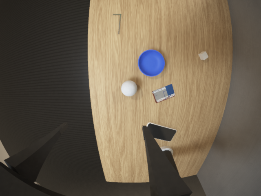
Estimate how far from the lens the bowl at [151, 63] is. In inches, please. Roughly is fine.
16 in

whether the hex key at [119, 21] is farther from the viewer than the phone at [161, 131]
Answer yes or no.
No

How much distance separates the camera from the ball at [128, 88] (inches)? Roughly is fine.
15 in

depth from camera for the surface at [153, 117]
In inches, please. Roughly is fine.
19 in

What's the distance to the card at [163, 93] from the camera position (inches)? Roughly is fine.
17 in

